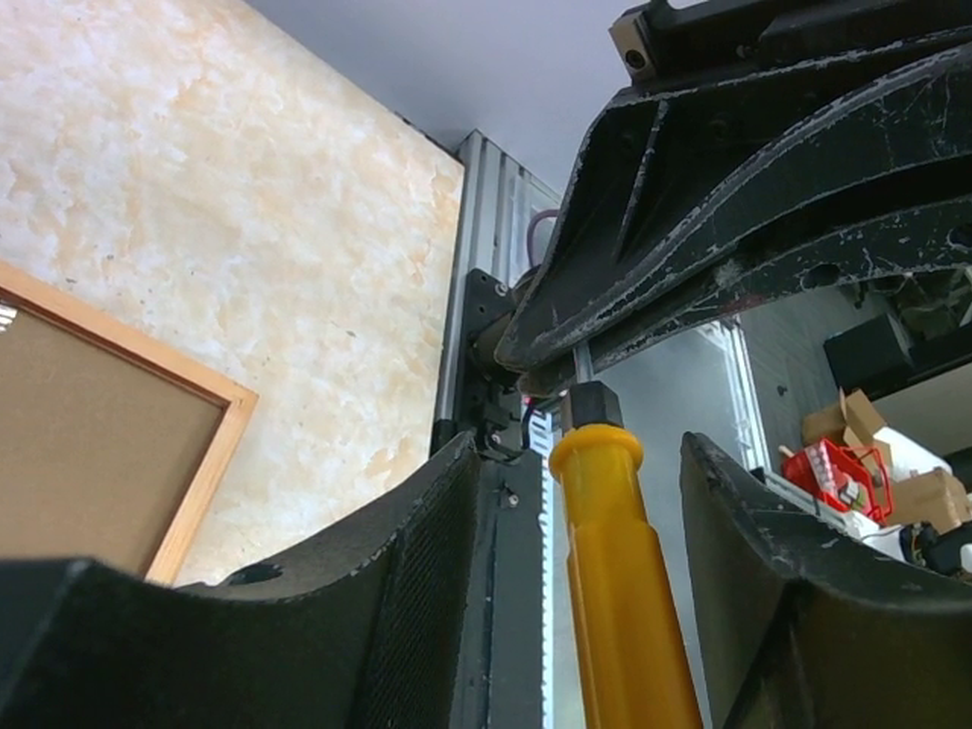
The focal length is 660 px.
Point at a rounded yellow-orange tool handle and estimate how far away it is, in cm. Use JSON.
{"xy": [635, 675], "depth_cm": 9.6}
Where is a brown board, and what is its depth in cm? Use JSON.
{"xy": [76, 433], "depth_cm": 34.3}
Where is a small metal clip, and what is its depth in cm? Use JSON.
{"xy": [5, 312], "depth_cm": 34.0}
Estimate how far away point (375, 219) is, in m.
0.592
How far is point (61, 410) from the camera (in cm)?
34.1
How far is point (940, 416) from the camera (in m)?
3.935
